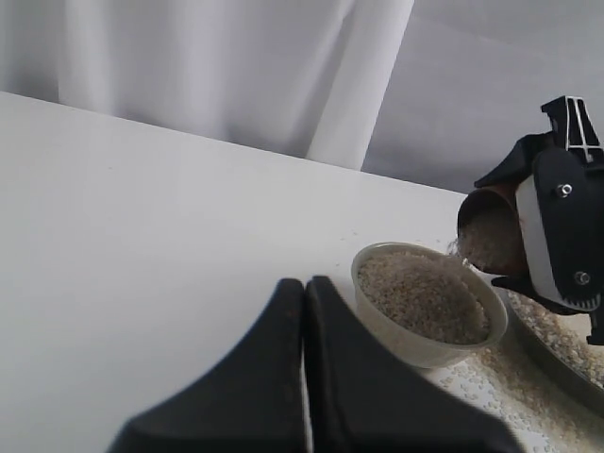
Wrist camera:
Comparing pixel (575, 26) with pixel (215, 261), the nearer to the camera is pixel (215, 261).
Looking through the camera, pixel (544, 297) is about 0.255 m away.
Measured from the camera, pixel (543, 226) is 0.243 m away.
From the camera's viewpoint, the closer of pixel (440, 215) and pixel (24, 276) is pixel (24, 276).
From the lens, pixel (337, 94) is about 0.648 m away.
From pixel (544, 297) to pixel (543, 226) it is 0.042 m.
